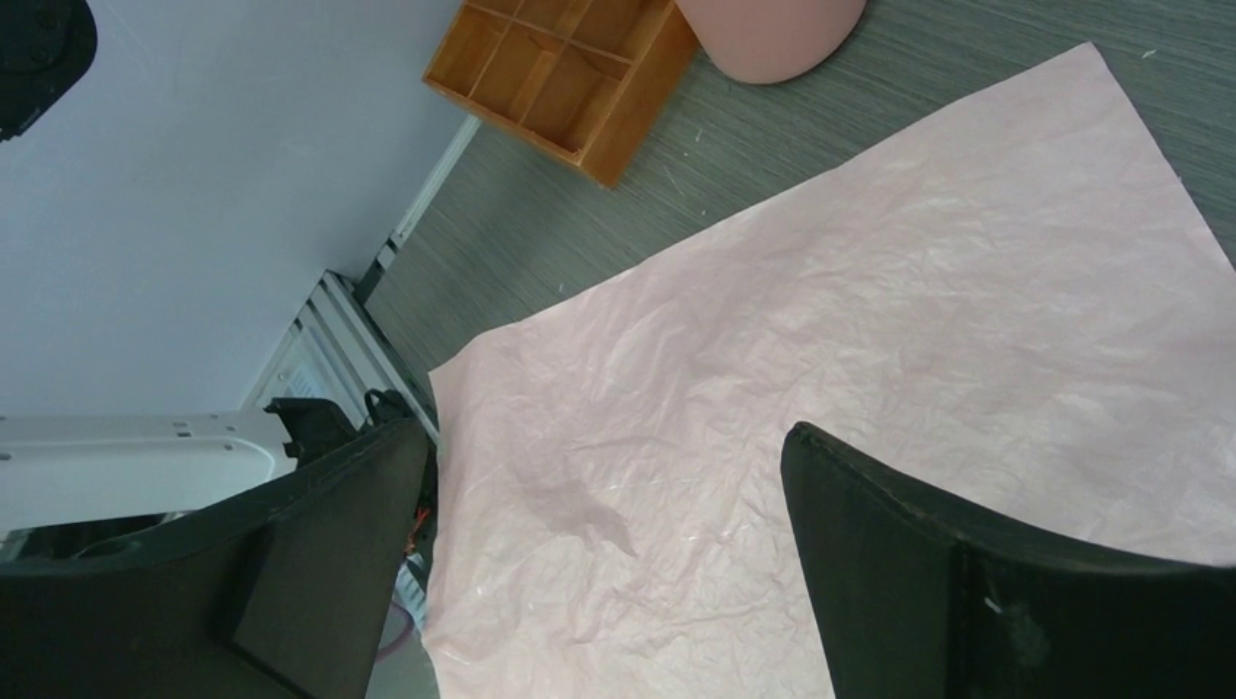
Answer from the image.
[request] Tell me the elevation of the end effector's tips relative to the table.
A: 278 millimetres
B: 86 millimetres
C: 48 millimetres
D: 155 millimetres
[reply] A
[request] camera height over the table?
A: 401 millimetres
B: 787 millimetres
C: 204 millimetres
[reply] A
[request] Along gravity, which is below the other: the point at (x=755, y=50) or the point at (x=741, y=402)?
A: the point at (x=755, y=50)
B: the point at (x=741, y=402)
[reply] B
